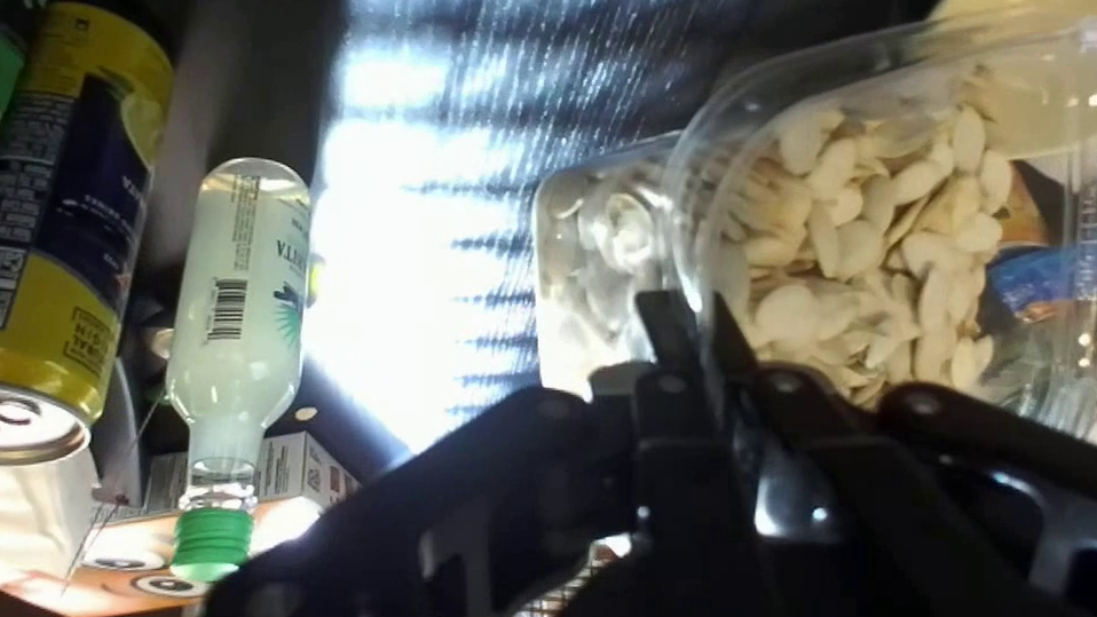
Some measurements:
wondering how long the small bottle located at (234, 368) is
Approximately 171 mm.

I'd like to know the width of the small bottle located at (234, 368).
Approximately 48 mm.

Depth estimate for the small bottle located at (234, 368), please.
Approximately 313 mm.

